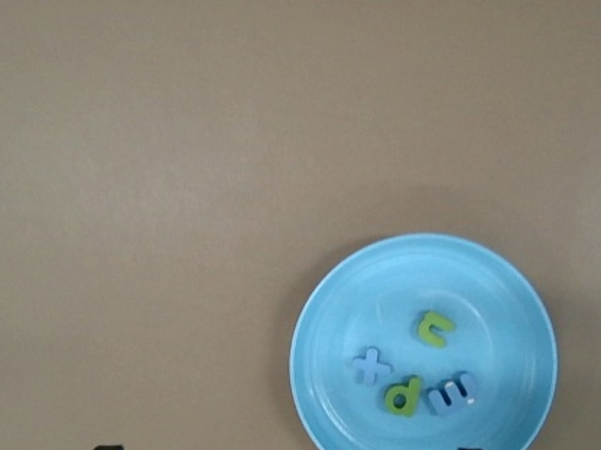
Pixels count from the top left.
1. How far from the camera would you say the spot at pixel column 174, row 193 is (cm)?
44.9 cm.
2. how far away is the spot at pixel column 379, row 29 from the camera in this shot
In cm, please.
44.4 cm.
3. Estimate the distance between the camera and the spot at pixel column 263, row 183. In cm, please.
44.5 cm.
